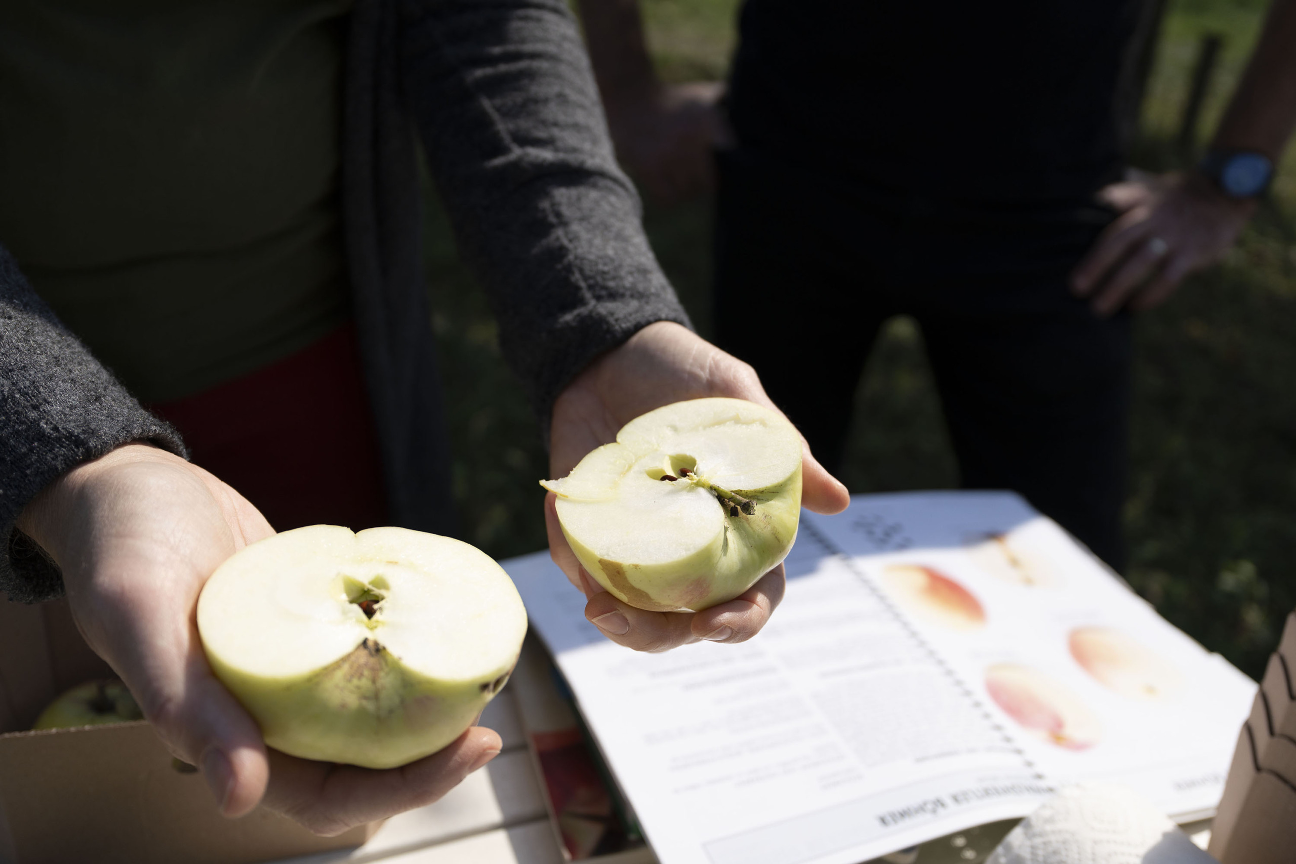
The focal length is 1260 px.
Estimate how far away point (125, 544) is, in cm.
38.1
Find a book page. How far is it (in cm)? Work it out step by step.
Position in the image: (1051, 644)
Opposite edges: (857, 496), (1226, 772)
Span in pixels = sqrt((1226 - 857)^2 + (772 - 496)^2) = 461 px
Actual span: about 22.0 cm
Depth = focal length * actual span / span in pixels = 1260 * 22.0 / 461 = 60.1 cm
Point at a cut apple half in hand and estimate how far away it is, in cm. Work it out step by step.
Position in the image: (362, 639)
Opposite edges: (201, 633), (520, 647)
Span in pixels = sqrt((520 - 201)^2 + (647 - 633)^2) = 319 px
Actual span: about 10.0 cm
Depth = focal length * actual span / span in pixels = 1260 * 10.0 / 319 = 39.5 cm
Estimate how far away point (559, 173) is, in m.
0.553
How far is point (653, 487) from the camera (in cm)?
46.6
